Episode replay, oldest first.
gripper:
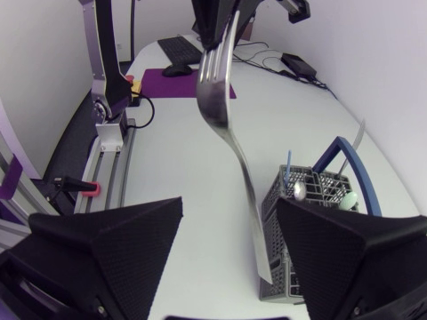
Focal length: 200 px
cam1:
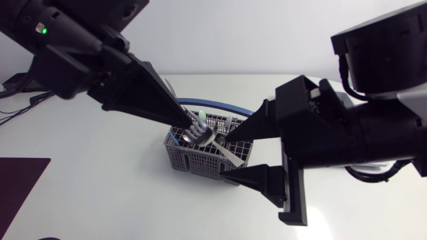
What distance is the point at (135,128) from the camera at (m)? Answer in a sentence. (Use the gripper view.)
The point at (135,128) lies at roughly 0.480 m from the camera.
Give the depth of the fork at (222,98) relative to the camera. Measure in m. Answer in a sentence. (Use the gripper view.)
The fork at (222,98) appears at a camera distance of 0.081 m.
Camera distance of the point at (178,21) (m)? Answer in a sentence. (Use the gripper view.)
Along the camera's viewing axis, the point at (178,21) is 2.097 m out.
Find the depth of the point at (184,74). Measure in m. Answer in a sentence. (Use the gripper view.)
The distance between the camera and the point at (184,74) comes out to 0.759 m.
